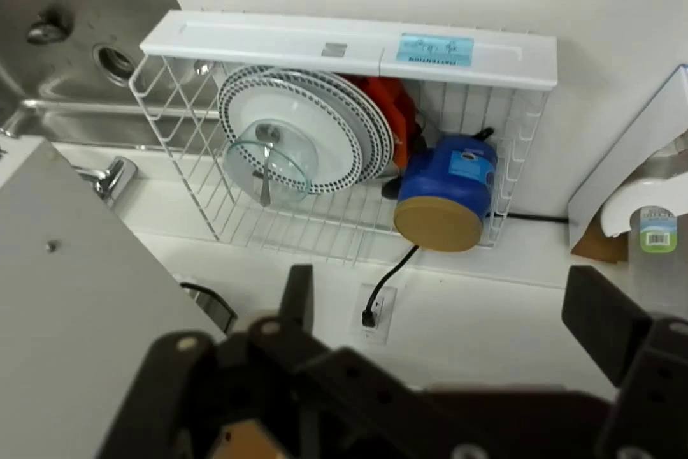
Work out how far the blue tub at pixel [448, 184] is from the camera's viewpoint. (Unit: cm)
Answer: 75.4 cm
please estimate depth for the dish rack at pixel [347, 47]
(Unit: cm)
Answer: 62.7 cm
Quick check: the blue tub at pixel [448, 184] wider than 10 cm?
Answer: yes
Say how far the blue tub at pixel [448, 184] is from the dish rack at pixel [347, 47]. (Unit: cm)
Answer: 26.7 cm
